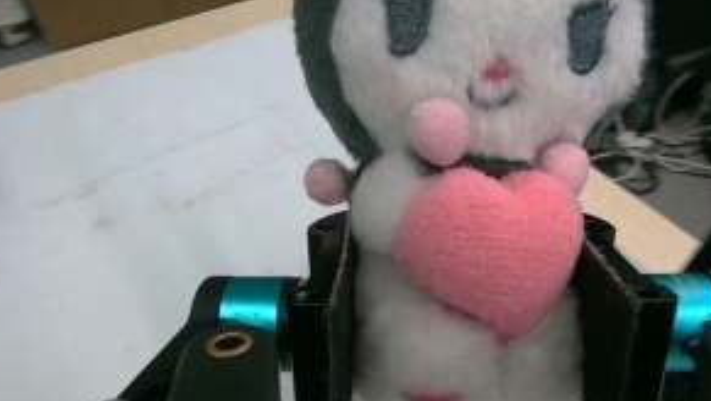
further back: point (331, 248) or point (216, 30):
point (216, 30)
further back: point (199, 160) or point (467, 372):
point (199, 160)
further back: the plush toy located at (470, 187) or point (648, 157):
point (648, 157)
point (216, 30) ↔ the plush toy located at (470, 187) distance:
0.531 metres
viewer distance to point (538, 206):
0.077 metres
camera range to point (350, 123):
0.091 metres
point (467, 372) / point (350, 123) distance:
0.045 metres
